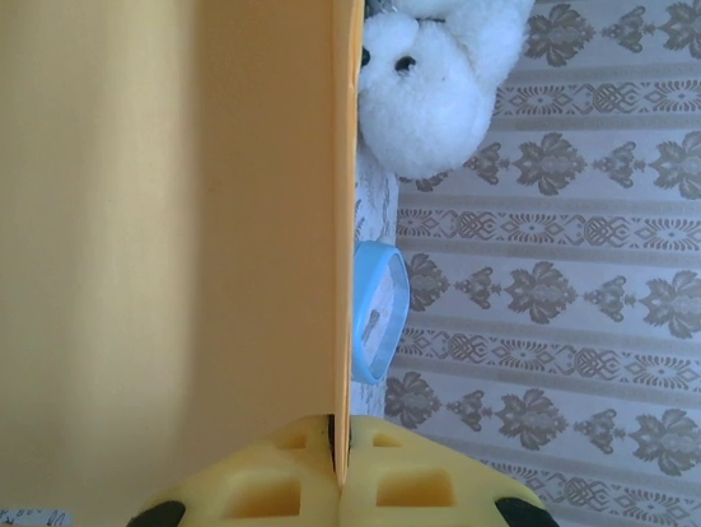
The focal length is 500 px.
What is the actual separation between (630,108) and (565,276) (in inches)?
7.40

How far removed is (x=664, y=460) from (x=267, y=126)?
59.1 centimetres

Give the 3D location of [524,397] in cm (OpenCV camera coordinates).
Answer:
(19.4, 14.9, 56.2)

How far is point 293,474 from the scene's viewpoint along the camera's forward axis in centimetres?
7.0

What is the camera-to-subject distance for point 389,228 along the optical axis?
1.747 feet

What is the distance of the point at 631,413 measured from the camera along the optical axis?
1.737 ft

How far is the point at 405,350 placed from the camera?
0.602 metres

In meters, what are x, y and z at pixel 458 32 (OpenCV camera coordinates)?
(0.074, -0.157, 0.336)

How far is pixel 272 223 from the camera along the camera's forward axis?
94mm

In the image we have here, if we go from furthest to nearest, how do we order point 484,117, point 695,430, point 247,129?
1. point 695,430
2. point 484,117
3. point 247,129

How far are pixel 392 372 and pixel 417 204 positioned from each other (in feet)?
0.671

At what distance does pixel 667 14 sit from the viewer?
1.681 feet

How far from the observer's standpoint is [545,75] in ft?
1.799

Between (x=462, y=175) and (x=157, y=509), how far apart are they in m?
0.556

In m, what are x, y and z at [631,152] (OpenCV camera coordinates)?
(0.295, -0.117, 0.525)

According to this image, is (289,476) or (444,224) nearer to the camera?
(289,476)

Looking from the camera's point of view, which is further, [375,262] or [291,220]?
[375,262]

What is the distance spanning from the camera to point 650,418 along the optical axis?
1.719ft

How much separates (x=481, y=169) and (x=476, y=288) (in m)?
0.135

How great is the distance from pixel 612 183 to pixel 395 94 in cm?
31.2

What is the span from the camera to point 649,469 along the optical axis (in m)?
0.525

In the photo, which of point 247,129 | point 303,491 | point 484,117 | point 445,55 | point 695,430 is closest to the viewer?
point 303,491
